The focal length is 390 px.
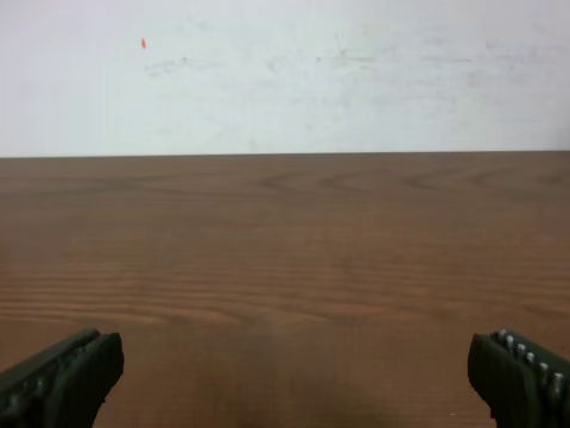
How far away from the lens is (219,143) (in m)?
0.61

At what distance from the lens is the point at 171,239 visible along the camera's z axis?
0.43 meters

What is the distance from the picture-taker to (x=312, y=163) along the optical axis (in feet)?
1.92

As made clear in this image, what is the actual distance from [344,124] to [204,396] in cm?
44.5

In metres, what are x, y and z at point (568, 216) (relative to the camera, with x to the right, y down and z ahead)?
(0.336, 0.003, 0.442)

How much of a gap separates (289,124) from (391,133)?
16.0cm

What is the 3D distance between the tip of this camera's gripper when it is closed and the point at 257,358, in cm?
21.1

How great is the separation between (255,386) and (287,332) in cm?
5.3

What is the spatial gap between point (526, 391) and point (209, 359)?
255mm

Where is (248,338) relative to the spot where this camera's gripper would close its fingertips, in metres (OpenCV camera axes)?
(-0.031, 0.065, 0.213)

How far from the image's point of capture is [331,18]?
51.9 centimetres

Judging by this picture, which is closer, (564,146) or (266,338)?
(266,338)

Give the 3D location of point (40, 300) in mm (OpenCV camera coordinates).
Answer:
(-220, 77, 352)

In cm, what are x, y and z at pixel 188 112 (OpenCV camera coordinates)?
(-14.6, -15.4, 59.0)

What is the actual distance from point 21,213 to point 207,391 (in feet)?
1.21

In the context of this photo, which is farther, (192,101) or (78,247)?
(192,101)

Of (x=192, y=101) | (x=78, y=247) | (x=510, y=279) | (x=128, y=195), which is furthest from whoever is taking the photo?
(x=192, y=101)

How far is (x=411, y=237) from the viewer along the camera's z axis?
1.367 feet

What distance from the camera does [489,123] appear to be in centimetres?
58.4

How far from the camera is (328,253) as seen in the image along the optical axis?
39.7 centimetres

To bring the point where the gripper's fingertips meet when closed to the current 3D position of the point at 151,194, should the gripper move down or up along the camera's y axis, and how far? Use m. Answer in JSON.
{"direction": "up", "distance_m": 0.060}

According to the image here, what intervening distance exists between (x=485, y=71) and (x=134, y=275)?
53.8cm

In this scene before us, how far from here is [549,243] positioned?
400mm

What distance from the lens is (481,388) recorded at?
88mm

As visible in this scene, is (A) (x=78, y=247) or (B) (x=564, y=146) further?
(B) (x=564, y=146)

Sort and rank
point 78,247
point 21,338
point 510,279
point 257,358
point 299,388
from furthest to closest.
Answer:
point 78,247 → point 510,279 → point 21,338 → point 257,358 → point 299,388

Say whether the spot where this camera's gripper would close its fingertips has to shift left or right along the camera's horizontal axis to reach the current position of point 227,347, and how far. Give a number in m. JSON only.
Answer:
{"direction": "left", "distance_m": 0.047}
